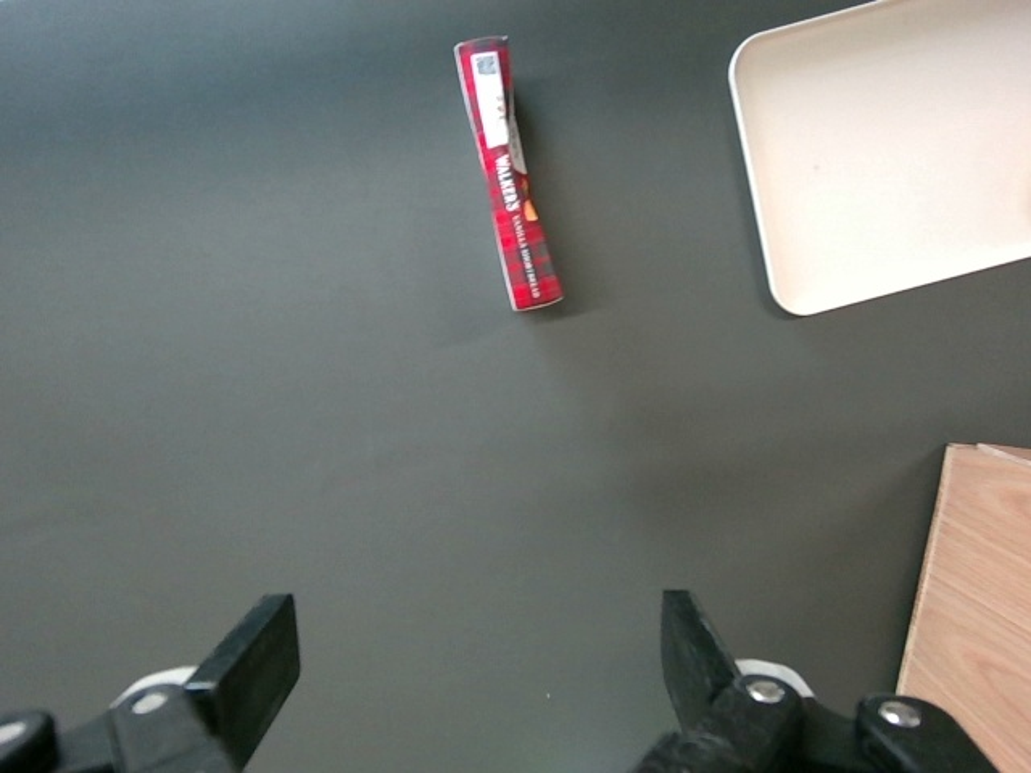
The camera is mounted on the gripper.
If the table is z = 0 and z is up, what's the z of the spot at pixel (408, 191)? 0.0cm
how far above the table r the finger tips 46.5cm
